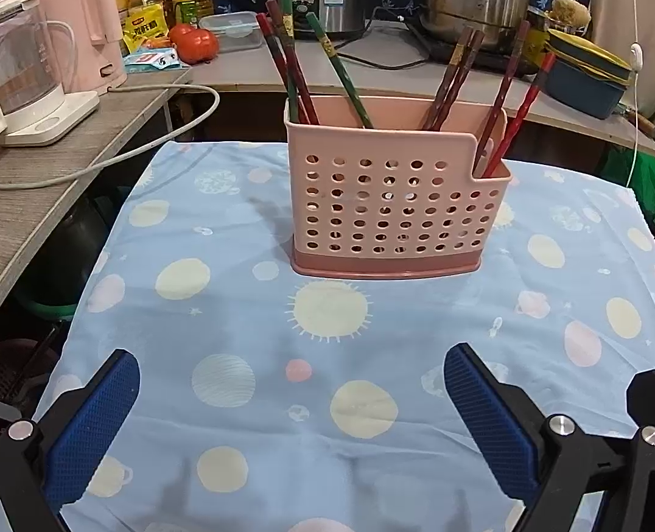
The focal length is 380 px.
<question>please estimate depth for the point at <428, 22>
Tell me briefly.</question>
<answer>28.1 inches from the camera.</answer>
<question>please estimate depth for the point at <288, 287>
Tell me briefly.</question>
<answer>12.9 inches from the camera.</answer>
<question>please estimate depth for the point at <168, 475>
Tell me briefly.</question>
<answer>8.2 inches from the camera.</answer>
<question>please estimate depth for the point at <81, 2>
Tell me briefly.</question>
<answer>14.7 inches from the camera.</answer>
<question>please estimate depth for the point at <150, 133>
Tell me briefly.</question>
<answer>22.0 inches from the camera.</answer>
<question>please estimate depth for the point at <55, 431>
Tell me briefly.</question>
<answer>2.4 inches from the camera.</answer>
<question>Could you check if the point at <485, 263> is closer to the camera than 8.6 inches? True or false?</question>
<answer>false</answer>
<question>How far are the point at <150, 133> and the point at <168, 475> from each other? Tell me briefly.</question>
<answer>That's roughly 21.4 inches.</answer>
